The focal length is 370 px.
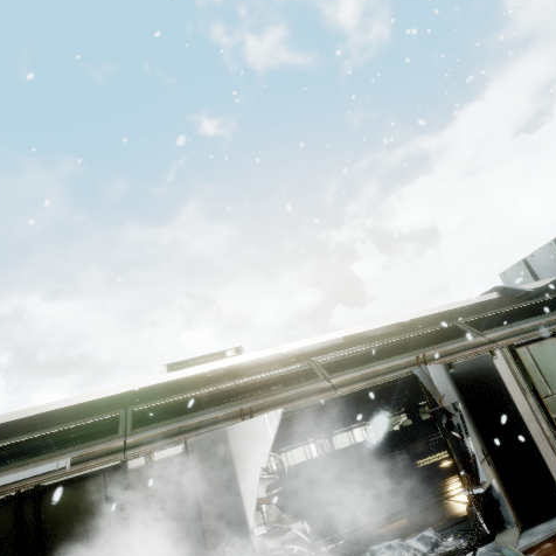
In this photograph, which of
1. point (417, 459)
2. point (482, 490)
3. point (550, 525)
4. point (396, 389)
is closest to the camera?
point (482, 490)

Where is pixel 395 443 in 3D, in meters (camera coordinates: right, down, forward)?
(4.58, 6.55, 14.30)

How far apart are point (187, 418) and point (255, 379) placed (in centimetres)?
188

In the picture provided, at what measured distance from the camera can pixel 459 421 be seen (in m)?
5.81

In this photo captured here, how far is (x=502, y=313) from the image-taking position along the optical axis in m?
9.78

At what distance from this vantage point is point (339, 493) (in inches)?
497

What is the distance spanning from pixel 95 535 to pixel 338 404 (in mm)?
9935

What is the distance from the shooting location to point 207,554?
184 inches

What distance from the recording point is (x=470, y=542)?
5.01 m

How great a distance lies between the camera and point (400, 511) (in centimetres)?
1017

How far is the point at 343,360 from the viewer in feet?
39.3

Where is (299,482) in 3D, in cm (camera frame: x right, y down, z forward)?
(77, 740, 1291)

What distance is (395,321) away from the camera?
10576mm

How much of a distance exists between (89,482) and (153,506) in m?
0.95

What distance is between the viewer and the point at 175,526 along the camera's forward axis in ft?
16.5

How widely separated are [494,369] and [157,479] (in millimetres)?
6256

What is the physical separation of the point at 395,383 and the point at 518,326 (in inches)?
261

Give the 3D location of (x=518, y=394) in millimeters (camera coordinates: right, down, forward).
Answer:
(4456, 2207, 6916)

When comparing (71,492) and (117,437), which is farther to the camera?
(117,437)

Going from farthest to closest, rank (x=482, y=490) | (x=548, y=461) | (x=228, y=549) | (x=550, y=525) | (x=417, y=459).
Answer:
1. (x=417, y=459)
2. (x=548, y=461)
3. (x=550, y=525)
4. (x=482, y=490)
5. (x=228, y=549)

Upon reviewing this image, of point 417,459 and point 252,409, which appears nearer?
point 252,409

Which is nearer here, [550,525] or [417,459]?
[550,525]

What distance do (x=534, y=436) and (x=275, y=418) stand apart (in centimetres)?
489
